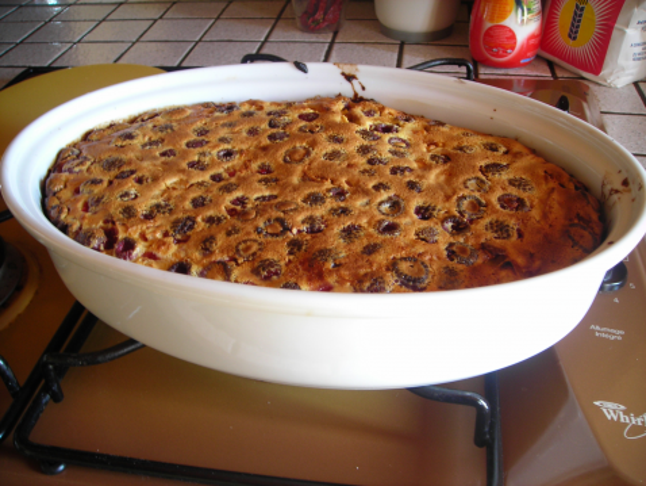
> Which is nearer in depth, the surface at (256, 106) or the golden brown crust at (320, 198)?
The golden brown crust at (320, 198) is closer to the camera.
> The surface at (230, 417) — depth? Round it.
It's 33 cm away.
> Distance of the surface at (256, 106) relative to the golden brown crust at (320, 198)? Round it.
roughly 10 cm
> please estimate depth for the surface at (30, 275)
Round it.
Somewhere near 38 cm.
